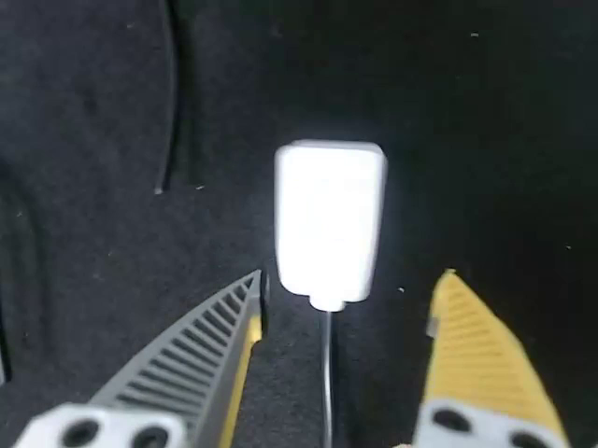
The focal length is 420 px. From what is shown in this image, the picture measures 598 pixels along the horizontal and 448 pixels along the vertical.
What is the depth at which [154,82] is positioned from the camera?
146mm

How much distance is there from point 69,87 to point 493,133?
0.479 ft

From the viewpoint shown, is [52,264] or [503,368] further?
[52,264]

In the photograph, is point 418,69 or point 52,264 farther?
point 52,264

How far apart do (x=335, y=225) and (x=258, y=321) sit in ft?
0.110

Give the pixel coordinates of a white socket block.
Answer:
[329,219]

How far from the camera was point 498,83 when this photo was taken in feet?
0.453

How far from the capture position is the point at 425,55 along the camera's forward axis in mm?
138

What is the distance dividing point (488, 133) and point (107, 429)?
0.136m

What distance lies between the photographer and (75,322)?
0.567 feet

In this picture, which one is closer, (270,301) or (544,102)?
(544,102)

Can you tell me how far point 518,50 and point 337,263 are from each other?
0.092m

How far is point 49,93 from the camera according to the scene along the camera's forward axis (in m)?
0.150

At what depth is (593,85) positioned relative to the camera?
0.446 feet

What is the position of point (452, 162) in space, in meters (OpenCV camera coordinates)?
(0.056, -0.019, 0.146)

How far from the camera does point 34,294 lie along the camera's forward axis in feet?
0.561

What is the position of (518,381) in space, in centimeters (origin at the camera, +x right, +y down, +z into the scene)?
(4.6, 3.3, 8.6)

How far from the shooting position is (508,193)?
0.481 feet
